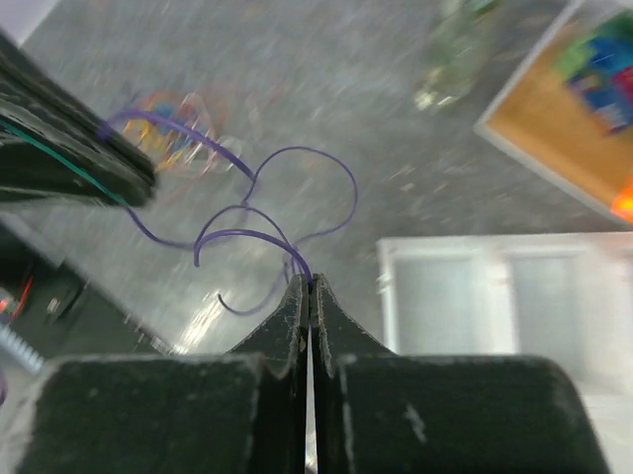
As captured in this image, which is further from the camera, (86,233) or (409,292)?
(86,233)

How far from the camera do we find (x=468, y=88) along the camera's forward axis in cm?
46.3

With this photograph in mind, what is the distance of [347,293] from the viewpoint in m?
0.487

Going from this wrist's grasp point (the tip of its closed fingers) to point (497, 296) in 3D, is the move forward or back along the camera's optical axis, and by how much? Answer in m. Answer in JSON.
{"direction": "forward", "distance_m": 0.248}

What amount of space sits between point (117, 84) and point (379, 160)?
1.306ft

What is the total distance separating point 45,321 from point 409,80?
1.924ft

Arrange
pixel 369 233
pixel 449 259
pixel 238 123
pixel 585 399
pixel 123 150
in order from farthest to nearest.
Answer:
pixel 238 123
pixel 369 233
pixel 449 259
pixel 585 399
pixel 123 150

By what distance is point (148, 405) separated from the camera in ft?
0.104

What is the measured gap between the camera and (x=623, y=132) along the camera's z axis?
47.4cm

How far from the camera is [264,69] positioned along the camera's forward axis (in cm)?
54.7

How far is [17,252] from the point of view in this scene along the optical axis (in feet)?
1.664

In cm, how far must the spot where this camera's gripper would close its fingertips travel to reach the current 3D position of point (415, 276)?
35.5

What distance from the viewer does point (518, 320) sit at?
46.2cm

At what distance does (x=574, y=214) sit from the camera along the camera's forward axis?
0.481 meters

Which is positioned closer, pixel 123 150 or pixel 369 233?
pixel 123 150

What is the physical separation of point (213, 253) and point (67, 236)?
210 millimetres

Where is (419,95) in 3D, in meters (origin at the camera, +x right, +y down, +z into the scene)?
(0.143, -0.193, 0.523)

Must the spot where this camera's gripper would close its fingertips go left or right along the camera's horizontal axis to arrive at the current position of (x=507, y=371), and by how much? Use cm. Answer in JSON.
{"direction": "right", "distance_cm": 1.9}

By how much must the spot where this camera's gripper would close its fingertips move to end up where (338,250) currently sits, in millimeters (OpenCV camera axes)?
(33, -2, 348)

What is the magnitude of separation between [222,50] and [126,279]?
13.82 inches

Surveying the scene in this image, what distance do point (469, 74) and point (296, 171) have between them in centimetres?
23.7

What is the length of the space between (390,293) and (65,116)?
34.4 centimetres

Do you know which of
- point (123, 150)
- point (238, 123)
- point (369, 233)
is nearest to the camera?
point (123, 150)

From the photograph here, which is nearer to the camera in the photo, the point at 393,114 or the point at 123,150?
the point at 123,150

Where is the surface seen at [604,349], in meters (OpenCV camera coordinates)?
(0.305, 0.117, 0.402)

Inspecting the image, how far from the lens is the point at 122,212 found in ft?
1.734

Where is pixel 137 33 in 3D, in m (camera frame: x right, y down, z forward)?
(-0.265, -0.307, 0.574)
